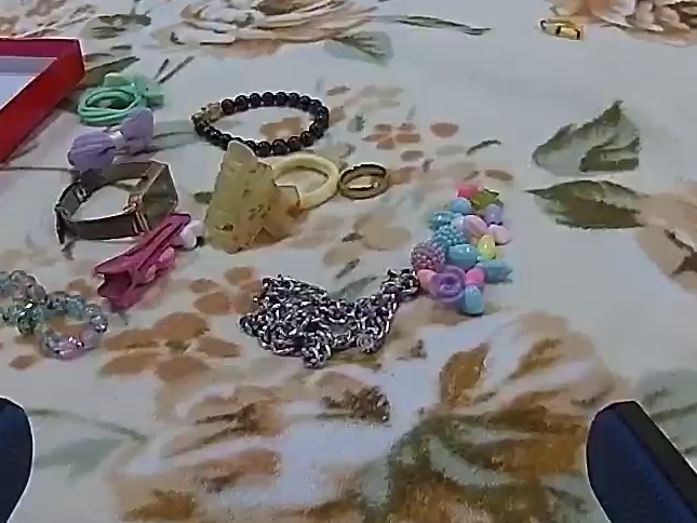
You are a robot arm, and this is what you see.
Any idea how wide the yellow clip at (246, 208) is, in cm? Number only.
3.8

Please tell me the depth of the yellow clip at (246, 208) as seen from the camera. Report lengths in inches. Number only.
11.0

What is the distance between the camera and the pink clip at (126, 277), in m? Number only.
0.261

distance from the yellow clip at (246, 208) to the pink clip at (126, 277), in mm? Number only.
58

